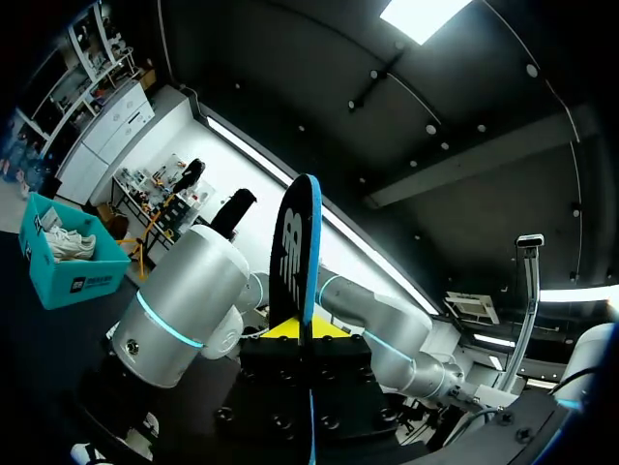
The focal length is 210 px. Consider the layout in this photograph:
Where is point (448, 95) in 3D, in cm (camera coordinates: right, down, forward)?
(131.1, -132.6, 120.5)

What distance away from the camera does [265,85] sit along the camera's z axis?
2464mm

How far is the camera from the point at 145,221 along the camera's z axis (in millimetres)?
2550

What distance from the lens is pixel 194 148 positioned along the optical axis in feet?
9.707

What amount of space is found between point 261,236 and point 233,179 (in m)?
1.066

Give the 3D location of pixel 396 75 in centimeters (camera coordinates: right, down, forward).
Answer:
(86.7, -159.2, 138.3)

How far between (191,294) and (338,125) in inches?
113.10

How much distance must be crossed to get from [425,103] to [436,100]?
0.454ft

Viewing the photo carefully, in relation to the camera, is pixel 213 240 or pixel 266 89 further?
pixel 266 89

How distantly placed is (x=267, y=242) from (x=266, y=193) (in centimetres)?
81.5

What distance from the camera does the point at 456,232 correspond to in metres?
2.563

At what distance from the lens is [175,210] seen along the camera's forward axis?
2385mm

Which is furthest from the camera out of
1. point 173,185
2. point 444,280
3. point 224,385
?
point 444,280

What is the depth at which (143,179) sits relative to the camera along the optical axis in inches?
97.81

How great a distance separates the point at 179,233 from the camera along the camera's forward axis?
246.6 cm

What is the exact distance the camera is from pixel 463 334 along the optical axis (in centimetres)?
368.5

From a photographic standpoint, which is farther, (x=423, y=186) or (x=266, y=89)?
(x=266, y=89)

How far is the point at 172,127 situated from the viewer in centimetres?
261.6

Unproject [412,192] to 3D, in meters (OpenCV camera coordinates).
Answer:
(1.315, -0.570, 2.278)

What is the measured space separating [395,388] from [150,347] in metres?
0.405

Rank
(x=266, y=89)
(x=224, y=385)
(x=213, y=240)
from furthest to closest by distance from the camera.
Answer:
(x=266, y=89), (x=224, y=385), (x=213, y=240)

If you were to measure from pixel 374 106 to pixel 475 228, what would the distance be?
2.160 meters

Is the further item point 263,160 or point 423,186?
point 263,160
